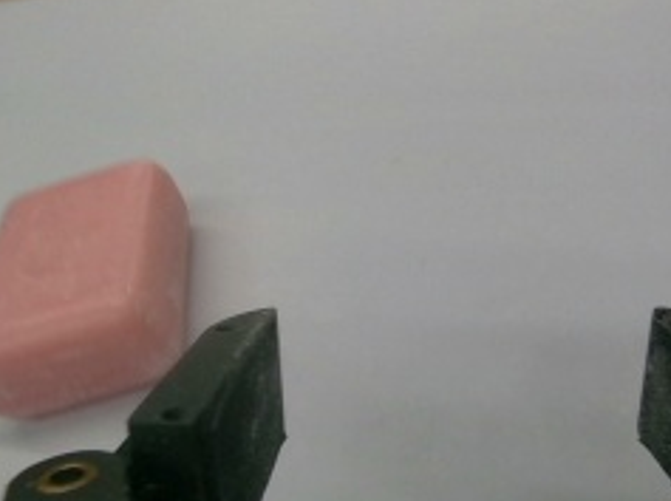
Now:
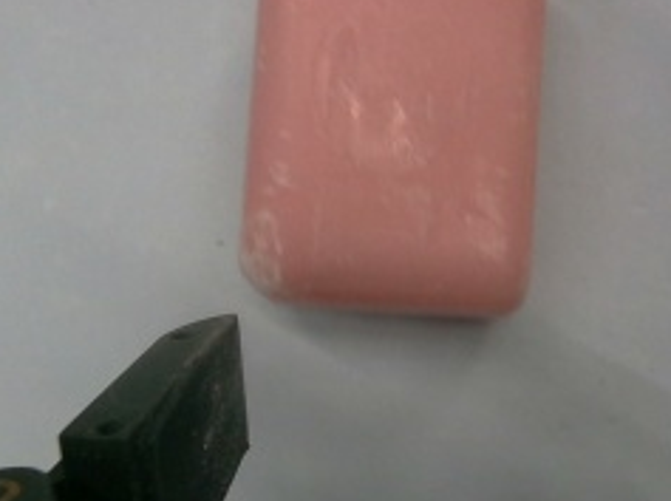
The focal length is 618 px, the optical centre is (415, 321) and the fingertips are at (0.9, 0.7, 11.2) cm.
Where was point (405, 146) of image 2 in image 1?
[63, 261]
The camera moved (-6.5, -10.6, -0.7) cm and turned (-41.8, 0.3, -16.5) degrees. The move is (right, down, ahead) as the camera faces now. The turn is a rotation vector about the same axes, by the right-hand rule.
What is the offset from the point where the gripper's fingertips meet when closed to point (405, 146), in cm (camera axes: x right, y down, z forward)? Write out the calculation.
Same point in image 1: (63, 261)
Lens distortion: small
With the camera's turn undone = (63, 261) rotated by (41.8, -0.3, 16.5) degrees = (-8, -544)
Parallax in y = -544 - 146 = -690 px
Pixels from centre = -544 - 321 = -865 px
Depth = (focal length * move down - pixels from centre * move ahead) / parallax = (618 * (-10.6) - (-865) * (-0.7)) / (-690) = (-6550.8 - 605.5) / (-690) = -7156.3 / (-690) = 10.4 cm
Right of the camera = (x - centre x) * depth / focal length = (405 - 415) * 10.4 / 618 = -0.2 cm
Down from the camera = (y - centre y) * depth / focal length = (146 - 321) * 10.4 / 618 = -2.9 cm
Offset = (right, down, depth) - fingertips = (-0.2, -2.9, 10.4) - (0.9, 0.7, 11.2) = (-1.1, -3.6, -0.8) cm
Would closing now pinch that exact spot? no
